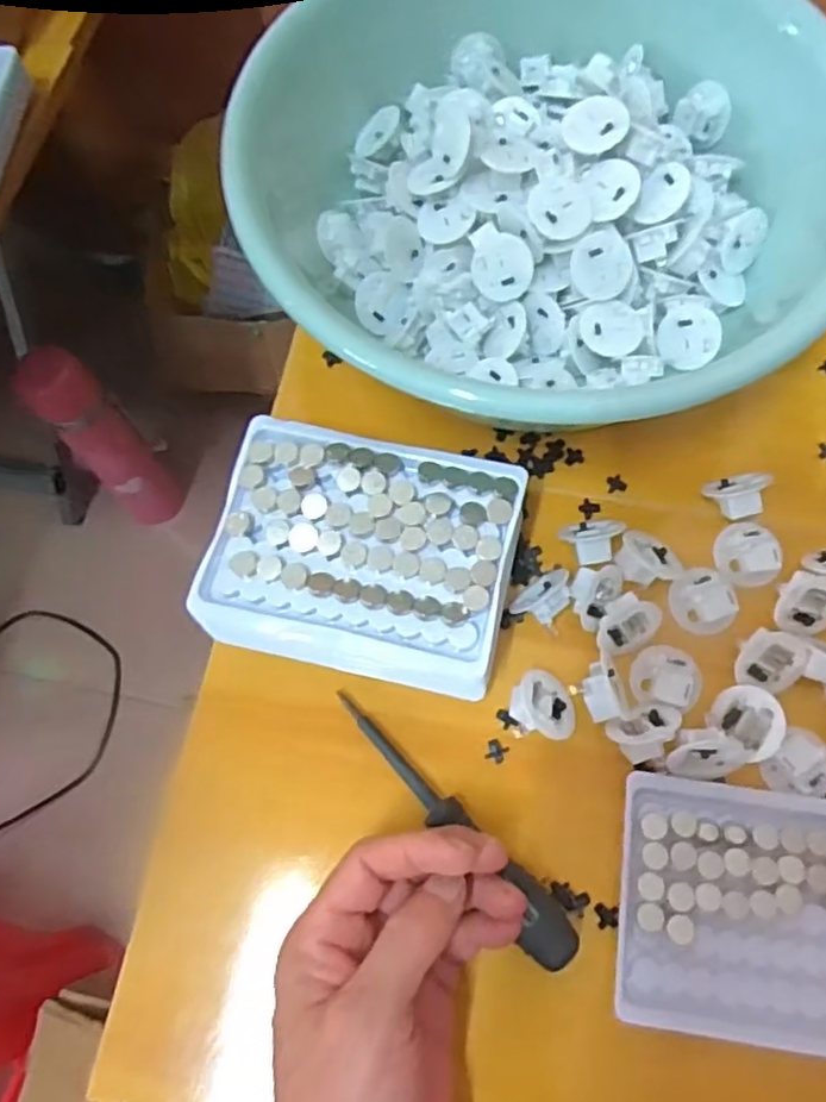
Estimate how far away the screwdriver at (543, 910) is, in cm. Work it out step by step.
Edges: (341, 690), (556, 971)
Real size across the view: about 15.3 cm
Size in pixels = sqrt((556 - 341)^2 + (971 - 690)^2) = 354 px
Focal length: about 740 px
Distance from the camera = focal length * real size / size in pixels = 740 * 15.3 / 354 = 32.0 cm
